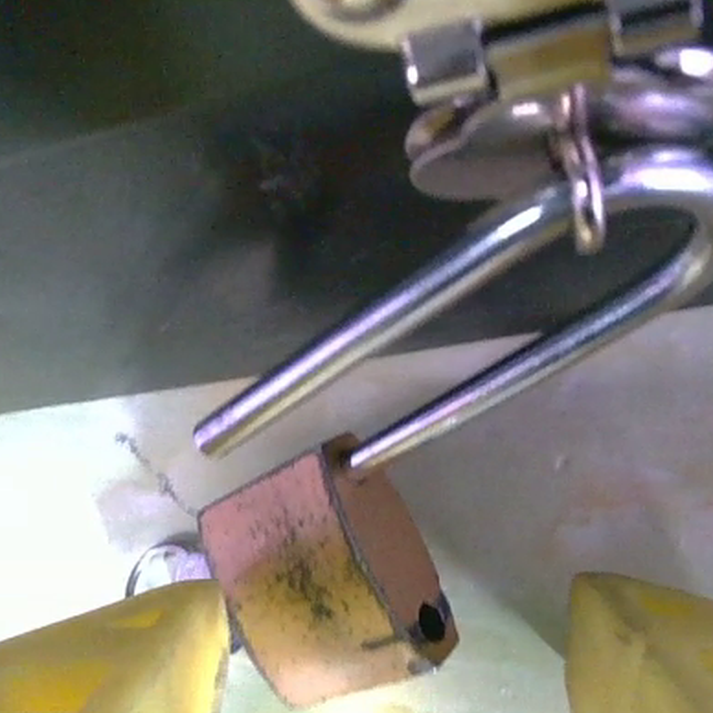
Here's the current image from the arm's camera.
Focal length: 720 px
### Going by the picture, should the hasp be shifted right or left to make it more off-centre?
1) left
2) right
2) right

### Would a gripper nudging the hasp straight to the image's vertical midline push it right or left?
1) left
2) right
1) left

### For which would a laser rangefinder at the camera measure a shorter light flight time: the brass padlock or the hasp?
1) the hasp
2) the brass padlock
1) the hasp

### Which of the hasp or the brass padlock could a straight wire from the camera reach only using the longer length?
1) the hasp
2) the brass padlock
2) the brass padlock

